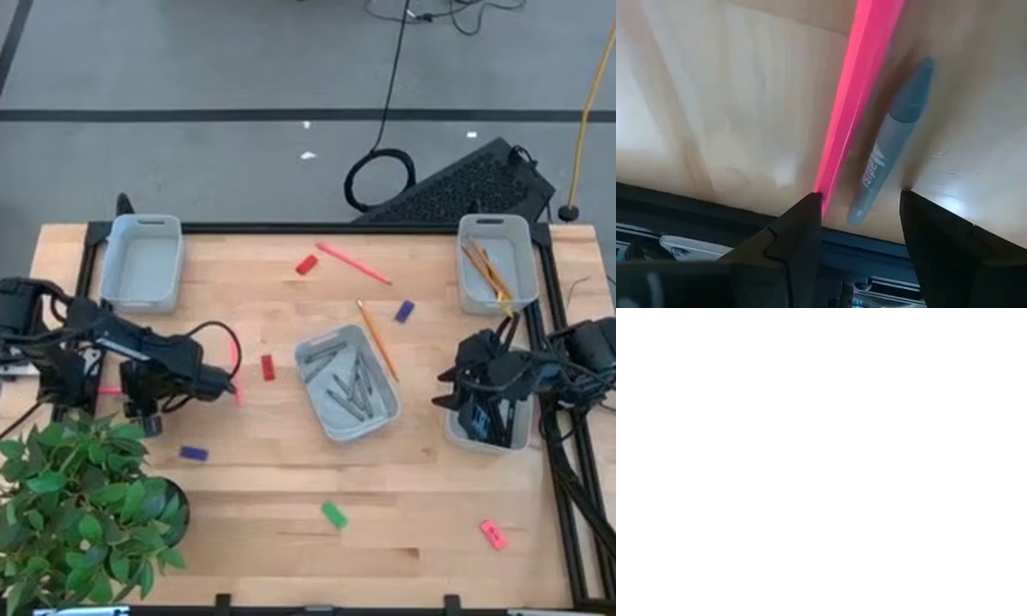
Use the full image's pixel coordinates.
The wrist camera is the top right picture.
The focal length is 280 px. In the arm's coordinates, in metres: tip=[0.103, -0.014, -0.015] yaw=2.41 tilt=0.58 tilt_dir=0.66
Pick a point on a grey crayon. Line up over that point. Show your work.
Grey crayon: pixel (891, 141)
Where the gripper would land: (862, 204)
Offset right in the picture ≈ 0.006 m
Offset up in the picture ≈ 0.039 m
Picture right, in the arm's axes = (cos(yaw), sin(yaw)) = (cos(2.41), sin(2.41)) = (-0.744, 0.668)
Picture up, in the arm's axes = (-sin(yaw), cos(yaw)) = (-0.668, -0.744)
Move = offset right × picture right + offset up × picture up = 0.006 × (-0.744, 0.668) + 0.039 × (-0.668, -0.744) = (-0.031, -0.025) m
Target = tip + move = (0.103, -0.014) + (-0.031, -0.025) = (0.072, -0.039) m
Distance to move = √((-0.031)² + (-0.025)²) = 0.040 m
Lined up to begin with (within 0.02 m)? 0.040 ≥ 0.02, so no
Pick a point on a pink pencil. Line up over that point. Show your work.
Pink pencil: pixel (857, 95)
Where the gripper would land: (862, 204)
Offset right in the picture ≈ -0.005 m
Offset up in the picture ≈ 0.053 m
Picture right, in the arm's axes = (cos(yaw), sin(yaw)) = (cos(2.41), sin(2.41)) = (-0.744, 0.668)
Picture up, in the arm's axes = (-sin(yaw), cos(yaw)) = (-0.668, -0.744)
Move = offset right × picture right + offset up × picture up = -0.005 × (-0.744, 0.668) + 0.053 × (-0.668, -0.744) = (-0.032, -0.043) m
Target = tip + move = (0.103, -0.014) + (-0.032, -0.043) = (0.071, -0.057) m
Distance to move = √((-0.032)² + (-0.043)²) = 0.054 m
Lined up to begin with (within 0.02 m)? 0.054 ≥ 0.02, so no
